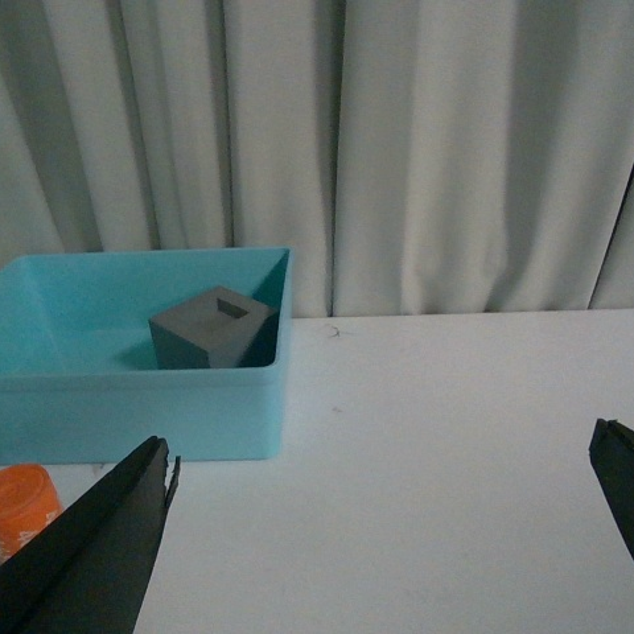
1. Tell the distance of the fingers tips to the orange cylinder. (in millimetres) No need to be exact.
301 mm
